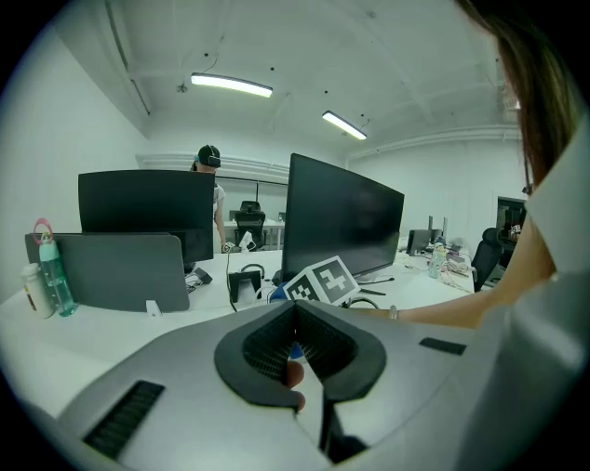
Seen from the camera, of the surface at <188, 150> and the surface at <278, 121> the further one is the surface at <278, 121>.
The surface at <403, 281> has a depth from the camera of 66 centimetres.
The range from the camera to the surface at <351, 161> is 376 centimetres.
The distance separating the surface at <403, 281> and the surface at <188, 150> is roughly 362 centimetres.
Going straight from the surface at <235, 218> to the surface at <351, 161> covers 364 centimetres.
